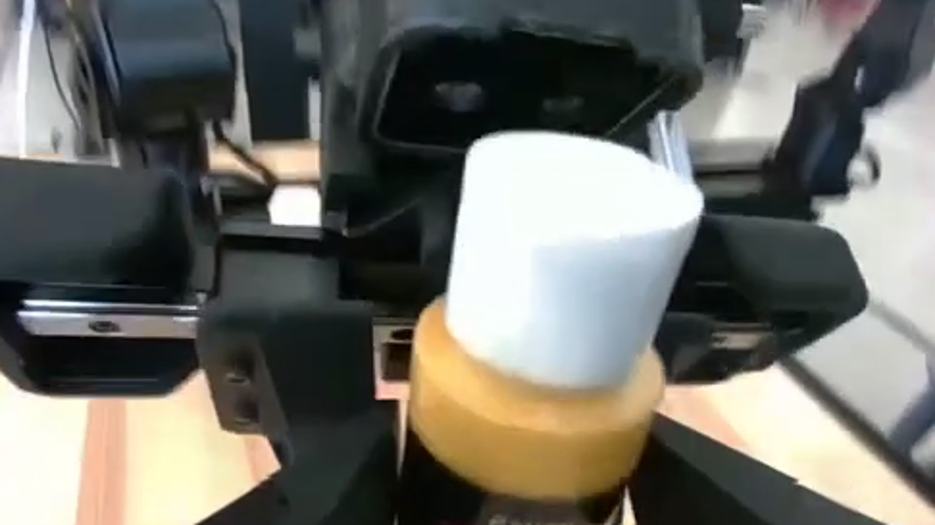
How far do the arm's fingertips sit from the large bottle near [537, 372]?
3.8 cm.
